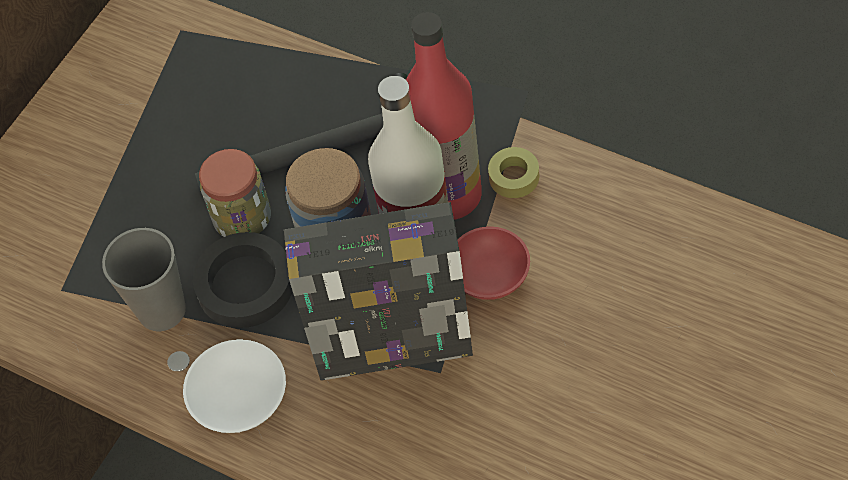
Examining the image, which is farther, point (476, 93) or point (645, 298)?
point (476, 93)

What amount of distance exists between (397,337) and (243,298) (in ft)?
0.704

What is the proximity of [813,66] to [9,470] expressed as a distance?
1591 mm

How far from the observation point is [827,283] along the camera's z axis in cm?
172.7

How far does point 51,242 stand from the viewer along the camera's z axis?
6.047ft

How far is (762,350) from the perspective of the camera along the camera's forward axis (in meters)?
1.691

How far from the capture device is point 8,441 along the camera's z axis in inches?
91.90

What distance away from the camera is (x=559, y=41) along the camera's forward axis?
3016 millimetres

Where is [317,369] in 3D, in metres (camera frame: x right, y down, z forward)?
(-0.113, 0.138, 1.694)

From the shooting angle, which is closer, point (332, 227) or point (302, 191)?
point (332, 227)

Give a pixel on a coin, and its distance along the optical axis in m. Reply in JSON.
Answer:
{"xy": [178, 361], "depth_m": 1.743}

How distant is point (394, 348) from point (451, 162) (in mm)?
210

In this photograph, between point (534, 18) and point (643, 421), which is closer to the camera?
point (643, 421)

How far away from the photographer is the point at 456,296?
1606 mm

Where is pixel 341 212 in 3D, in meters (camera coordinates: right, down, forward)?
(-0.087, -0.029, 1.689)

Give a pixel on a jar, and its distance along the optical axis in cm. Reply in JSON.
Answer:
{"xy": [234, 193], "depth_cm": 174.3}

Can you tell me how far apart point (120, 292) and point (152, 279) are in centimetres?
9.0

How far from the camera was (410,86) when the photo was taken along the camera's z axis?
1.648m

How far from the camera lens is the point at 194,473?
2606mm
